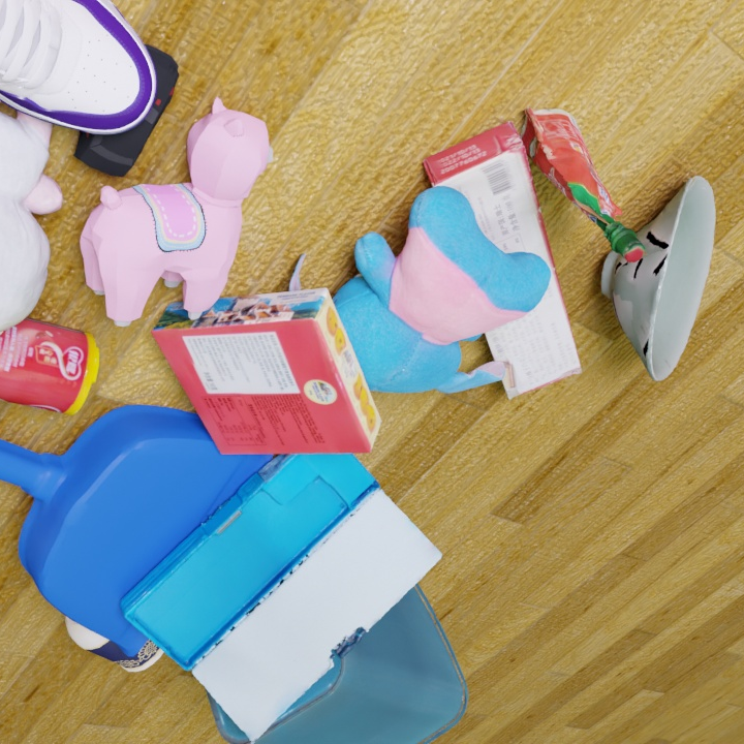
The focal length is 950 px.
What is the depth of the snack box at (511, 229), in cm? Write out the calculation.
Endpoints: (469, 137), (557, 381)
Real size ≈ 21.9 cm
Apparent size = √((557 − 469)² + (381 − 137)²) = 259 px
Distance from the camera = focal length × real size ÷ apparent size = 950 × 21.9 ÷ 259 = 80.3 cm
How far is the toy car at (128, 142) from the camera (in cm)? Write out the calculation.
Endpoints: (167, 54), (91, 168)
Real size ≈ 9.0 cm
Apparent size = √((167 − 91)² + (168 − 54)²) = 137 px
Distance from the camera = focal length × real size ÷ apparent size = 950 × 9.0 ÷ 137 = 62.4 cm
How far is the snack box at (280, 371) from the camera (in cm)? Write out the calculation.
Endpoints: (152, 330), (371, 448)
Real size ≈ 19.8 cm
Apparent size = √((371 − 152)² + (448 − 330)²) = 249 px
Distance from the camera = focal length × real size ÷ apparent size = 950 × 19.8 ÷ 249 = 75.5 cm
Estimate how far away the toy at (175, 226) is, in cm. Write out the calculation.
Endpoints: (215, 98), (132, 321)
Real size ≈ 16.5 cm
Apparent size = √((215 − 132)² + (321 − 98)²) = 238 px
Distance from the camera = focal length × real size ÷ apparent size = 950 × 16.5 ÷ 238 = 65.9 cm
